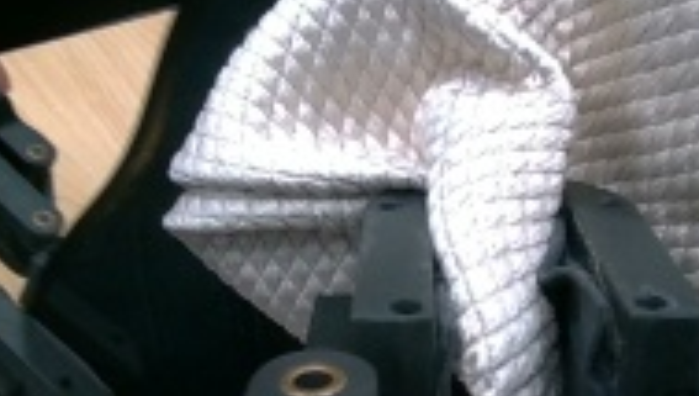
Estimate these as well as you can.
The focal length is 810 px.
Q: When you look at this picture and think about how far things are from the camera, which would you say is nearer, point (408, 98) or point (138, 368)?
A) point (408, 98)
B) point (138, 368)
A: A)
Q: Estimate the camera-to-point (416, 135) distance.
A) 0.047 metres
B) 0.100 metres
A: B)
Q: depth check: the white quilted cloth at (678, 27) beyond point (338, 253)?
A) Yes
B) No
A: B)
